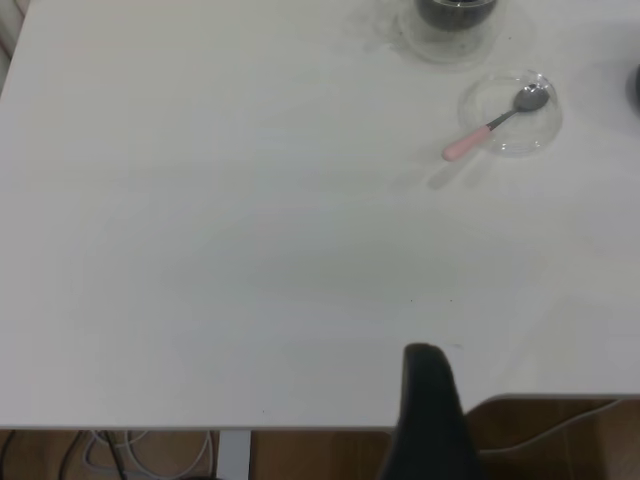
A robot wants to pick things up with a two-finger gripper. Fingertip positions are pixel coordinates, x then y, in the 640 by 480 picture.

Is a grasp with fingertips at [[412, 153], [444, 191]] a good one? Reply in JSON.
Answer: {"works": false, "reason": "misses"}

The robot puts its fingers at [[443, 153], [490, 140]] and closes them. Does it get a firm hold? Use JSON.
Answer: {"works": false, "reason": "finger_hits_object"}

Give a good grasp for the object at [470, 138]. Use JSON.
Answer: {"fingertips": [[453, 135], [480, 161]]}

